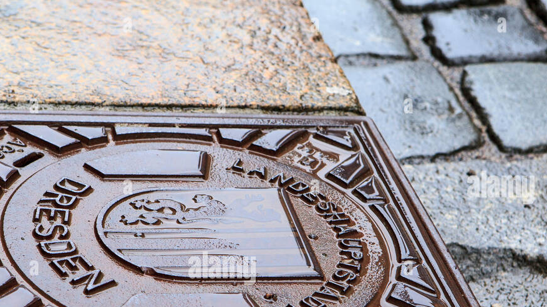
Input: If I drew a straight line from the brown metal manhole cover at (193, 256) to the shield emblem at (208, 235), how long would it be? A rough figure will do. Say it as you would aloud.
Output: three centimetres
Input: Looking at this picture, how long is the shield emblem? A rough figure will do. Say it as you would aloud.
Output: sixteen centimetres
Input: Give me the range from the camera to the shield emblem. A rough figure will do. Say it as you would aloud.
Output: eighty-nine centimetres
